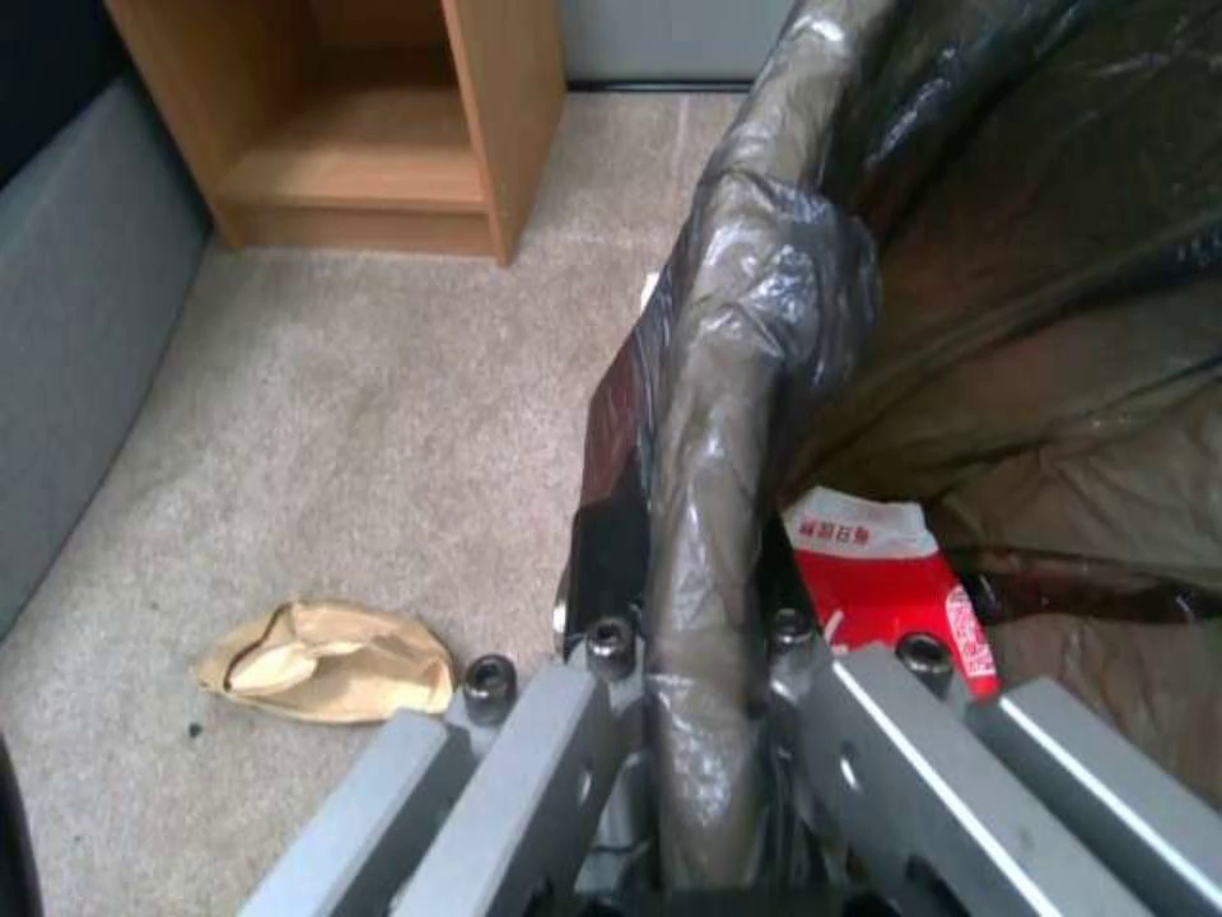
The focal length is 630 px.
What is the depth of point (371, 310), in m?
0.78
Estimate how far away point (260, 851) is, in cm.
49.3
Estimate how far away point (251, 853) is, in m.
0.49
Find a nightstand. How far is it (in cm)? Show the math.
Pixel: (382, 116)
Opposite edges: (171, 133), (555, 133)
Size in the image = 555 − 171 = 384 px
Actual size ≈ 48.1 cm
Distance from the camera = focal length × actual size ÷ size in the image = 630 × 48.1 ÷ 384 = 78.9 cm
